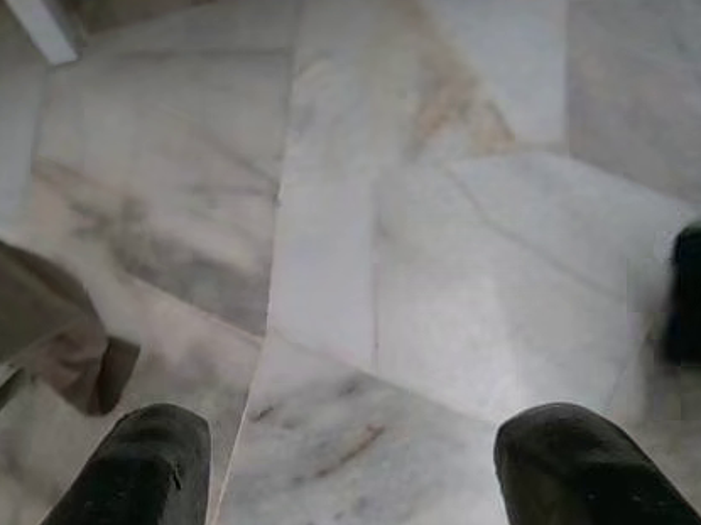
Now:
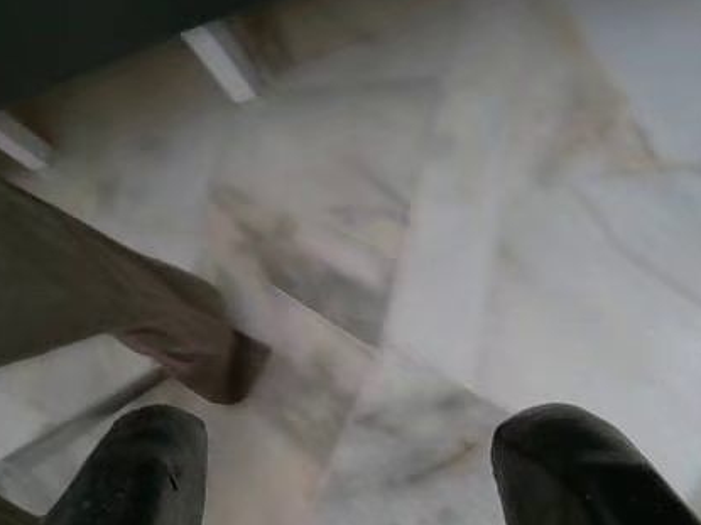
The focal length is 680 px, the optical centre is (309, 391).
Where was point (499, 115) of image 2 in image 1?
[358, 90]
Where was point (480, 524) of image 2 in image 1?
[399, 510]
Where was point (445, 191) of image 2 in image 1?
[313, 168]
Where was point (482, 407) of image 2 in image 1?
[385, 391]
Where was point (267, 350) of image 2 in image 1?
[135, 348]
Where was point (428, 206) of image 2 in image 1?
[297, 184]
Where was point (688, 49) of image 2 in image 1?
[524, 35]
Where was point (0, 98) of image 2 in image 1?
out of view
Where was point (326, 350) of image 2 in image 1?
[205, 344]
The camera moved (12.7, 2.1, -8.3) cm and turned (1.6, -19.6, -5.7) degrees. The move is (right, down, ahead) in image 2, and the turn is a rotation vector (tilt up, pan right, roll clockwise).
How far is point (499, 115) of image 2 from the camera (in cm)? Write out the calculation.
Same point in image 1: (358, 90)
Lens distortion: small
Without the rotation = (358, 90) rotated by (-1.6, 19.6, 5.7) degrees = (638, 104)
Shift in x = 638 − 499 = 139 px
Pixels from centre = 638 − 309 = 329 px
Depth = (focal length × move right − pixels from centre × move ahead) ÷ shift = (680 × 12.7 − 329 × (-8.3)) ÷ 139 = (8636 − (-2730.7)) ÷ 139 = 11366.7 ÷ 139 = 81.8 cm
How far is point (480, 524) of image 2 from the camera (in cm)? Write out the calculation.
Same point in image 1: (399, 510)
Lens distortion: small
Without the rotation = (399, 510) rotated by (-1.6, 19.6, 5.7) degrees = (643, 566)
Shift in x = 643 − 480 = 163 px
Pixels from centre = 643 − 309 = 334 px
Depth = (focal length × move right − pixels from centre × move ahead) ÷ shift = (680 × 12.7 − 334 × (-8.3)) ÷ 163 = (8636 − (-2772.2)) ÷ 163 = 11408.2 ÷ 163 = 70.0 cm
